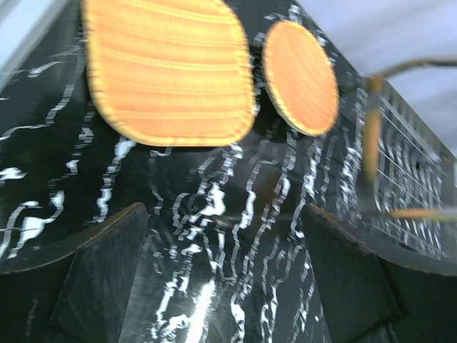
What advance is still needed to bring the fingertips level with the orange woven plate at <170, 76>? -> 8.4in
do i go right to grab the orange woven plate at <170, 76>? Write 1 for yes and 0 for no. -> 0
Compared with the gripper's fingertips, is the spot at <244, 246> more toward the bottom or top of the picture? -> bottom
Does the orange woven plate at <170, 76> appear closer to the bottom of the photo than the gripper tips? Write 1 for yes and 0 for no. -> 0
